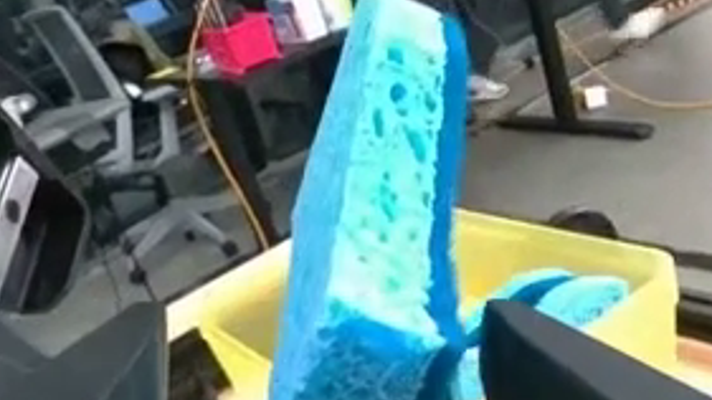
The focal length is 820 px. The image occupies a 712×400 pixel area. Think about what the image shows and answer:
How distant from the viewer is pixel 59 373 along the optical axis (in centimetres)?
7.9

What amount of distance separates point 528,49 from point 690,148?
1532mm

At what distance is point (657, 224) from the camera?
8.173ft

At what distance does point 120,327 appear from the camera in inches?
3.67

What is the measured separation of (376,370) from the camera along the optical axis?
0.317ft

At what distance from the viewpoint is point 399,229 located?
10.5 centimetres

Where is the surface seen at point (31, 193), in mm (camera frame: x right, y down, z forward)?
(-83, -2, 201)

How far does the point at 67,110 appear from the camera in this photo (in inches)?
118.23

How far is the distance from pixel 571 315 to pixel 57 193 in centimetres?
28.3

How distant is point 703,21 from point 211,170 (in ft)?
8.246

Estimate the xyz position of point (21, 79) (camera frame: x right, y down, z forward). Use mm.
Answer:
(-1346, -485, 3156)

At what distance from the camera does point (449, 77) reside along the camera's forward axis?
129mm

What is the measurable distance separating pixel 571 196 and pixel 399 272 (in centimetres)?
284.6

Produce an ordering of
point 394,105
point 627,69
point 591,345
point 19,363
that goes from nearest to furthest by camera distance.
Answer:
point 591,345 → point 394,105 → point 19,363 → point 627,69

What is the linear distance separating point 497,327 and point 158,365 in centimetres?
4.1

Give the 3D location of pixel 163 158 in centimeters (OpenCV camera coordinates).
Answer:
(-75.8, -16.4, 314.8)

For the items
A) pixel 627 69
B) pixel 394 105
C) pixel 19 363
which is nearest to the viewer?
pixel 394 105

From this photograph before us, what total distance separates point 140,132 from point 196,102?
632 millimetres

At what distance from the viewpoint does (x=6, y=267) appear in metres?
0.190

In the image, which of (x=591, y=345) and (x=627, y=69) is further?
(x=627, y=69)

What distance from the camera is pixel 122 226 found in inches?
135.87

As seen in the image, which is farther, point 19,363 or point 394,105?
point 19,363
